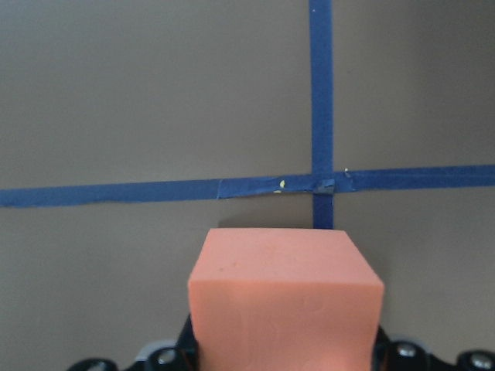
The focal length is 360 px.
Relative to the TCP, is the blue tape crossing near (321, 185) off to the right?
Answer: Yes.
What's the approach distance from the fingertips to the blue tape crossing near (321, 185)?
Answer: Approximately 1.5 centimetres.
